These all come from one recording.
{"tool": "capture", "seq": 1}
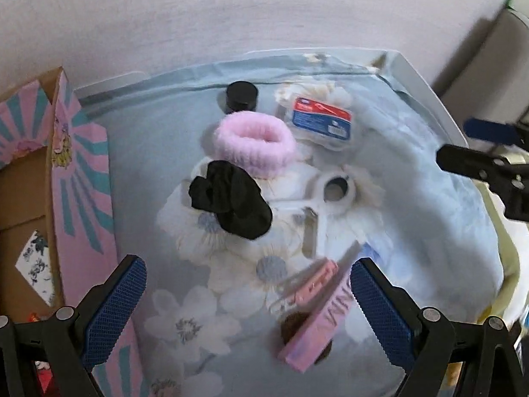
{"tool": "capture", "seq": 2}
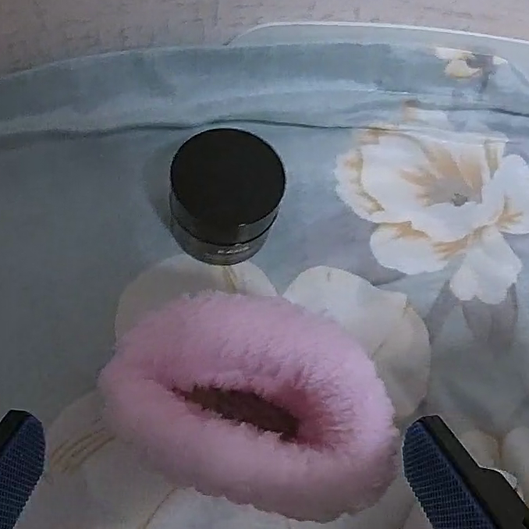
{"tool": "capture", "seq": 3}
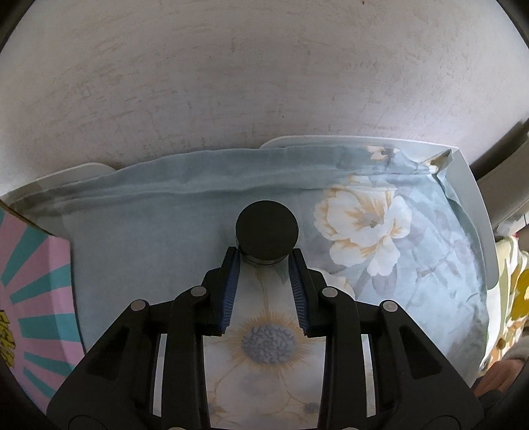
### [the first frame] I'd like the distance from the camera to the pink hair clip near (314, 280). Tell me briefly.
The depth is 22.0 cm.

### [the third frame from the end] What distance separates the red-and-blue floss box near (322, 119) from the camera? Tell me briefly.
Its depth is about 28.6 cm.

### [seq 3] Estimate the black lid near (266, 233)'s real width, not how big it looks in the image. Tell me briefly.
Around 3.3 cm, I'd say.

